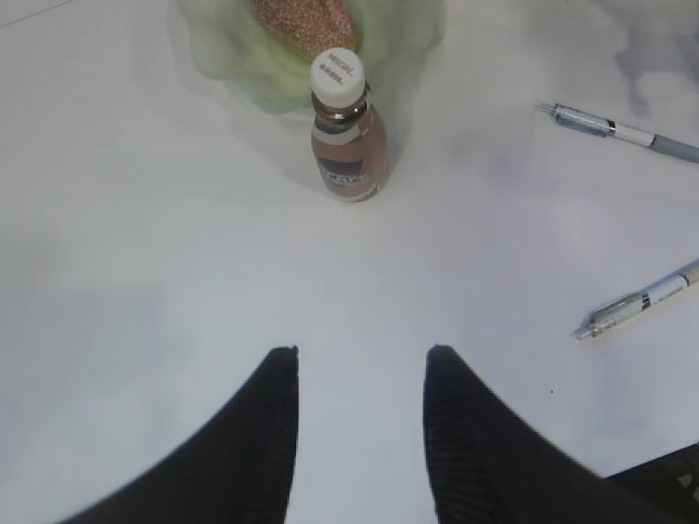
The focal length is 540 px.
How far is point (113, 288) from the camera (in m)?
0.466
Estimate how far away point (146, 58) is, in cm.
51.9
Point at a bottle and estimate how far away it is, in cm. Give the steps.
Position in the image: (347, 137)
Opposite edges: (311, 136), (378, 114)
Size in the image = √((378 - 311)² + (136 - 114)²) = 71 px
Actual size ≈ 4.9 cm
Distance from the camera = focal length × actual size / size in the image = 540 × 4.9 / 71 = 37.3 cm
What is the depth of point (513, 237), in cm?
44.5
